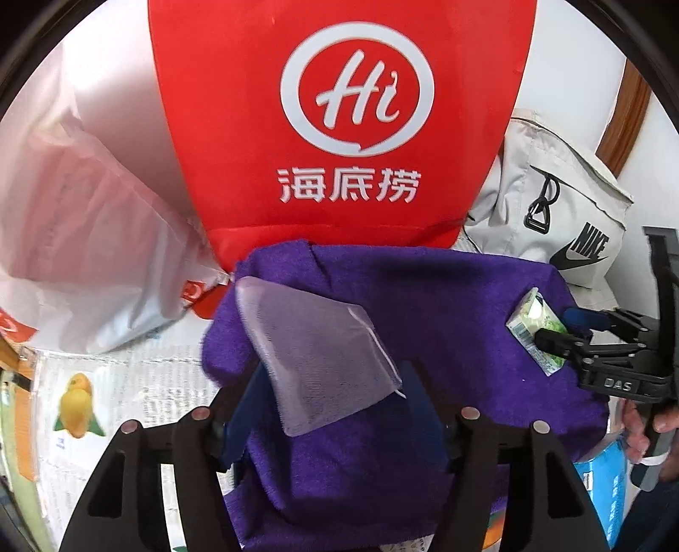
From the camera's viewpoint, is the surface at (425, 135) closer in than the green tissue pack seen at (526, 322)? yep
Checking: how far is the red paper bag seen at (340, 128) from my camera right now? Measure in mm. roughly 127 mm
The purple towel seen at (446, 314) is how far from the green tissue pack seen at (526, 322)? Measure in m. roughly 0.080 m
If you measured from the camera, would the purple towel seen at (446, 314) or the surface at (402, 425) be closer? the surface at (402, 425)
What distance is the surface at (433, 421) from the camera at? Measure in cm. roughly 7.4 cm
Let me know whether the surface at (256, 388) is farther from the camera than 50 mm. yep
